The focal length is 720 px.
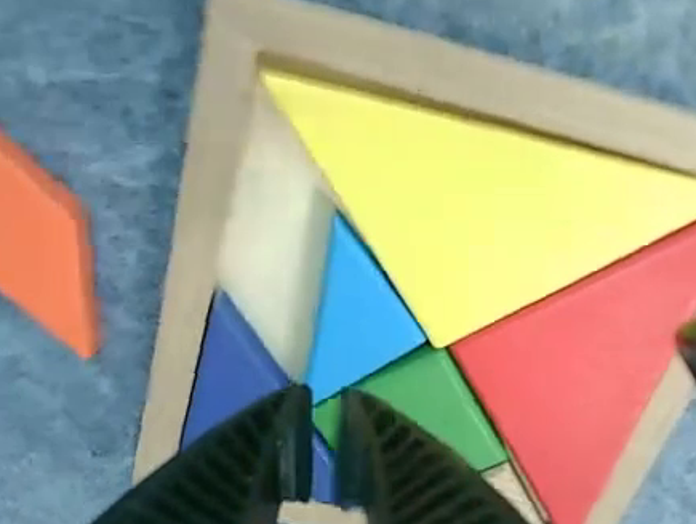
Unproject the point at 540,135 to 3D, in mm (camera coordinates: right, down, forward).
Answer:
(37, -24, 139)

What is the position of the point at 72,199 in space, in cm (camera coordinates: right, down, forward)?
(-5.7, -1.3, 15.2)

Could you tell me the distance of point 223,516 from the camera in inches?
3.65

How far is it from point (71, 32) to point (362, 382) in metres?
0.093

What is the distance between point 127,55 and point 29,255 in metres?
0.046

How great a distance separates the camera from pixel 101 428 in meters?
0.182

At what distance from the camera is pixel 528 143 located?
138 mm

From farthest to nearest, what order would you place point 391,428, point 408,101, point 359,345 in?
point 359,345 → point 408,101 → point 391,428

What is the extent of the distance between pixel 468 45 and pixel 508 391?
0.247 feet

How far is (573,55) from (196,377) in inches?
4.16

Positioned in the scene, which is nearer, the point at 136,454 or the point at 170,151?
the point at 170,151

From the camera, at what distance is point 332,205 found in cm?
15.1

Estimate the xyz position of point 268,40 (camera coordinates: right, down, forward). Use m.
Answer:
(-0.015, -0.040, 0.132)

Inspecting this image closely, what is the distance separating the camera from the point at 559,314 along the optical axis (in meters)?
0.153

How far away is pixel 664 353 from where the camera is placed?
15.7 cm

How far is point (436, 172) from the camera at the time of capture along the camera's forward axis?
0.462 feet

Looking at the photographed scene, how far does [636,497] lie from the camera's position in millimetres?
185

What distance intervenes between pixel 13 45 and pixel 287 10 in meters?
0.056

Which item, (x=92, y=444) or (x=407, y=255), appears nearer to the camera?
(x=407, y=255)

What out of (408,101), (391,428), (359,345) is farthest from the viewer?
(359,345)

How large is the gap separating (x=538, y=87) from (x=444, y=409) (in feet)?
0.241

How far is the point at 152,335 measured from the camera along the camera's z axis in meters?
0.170
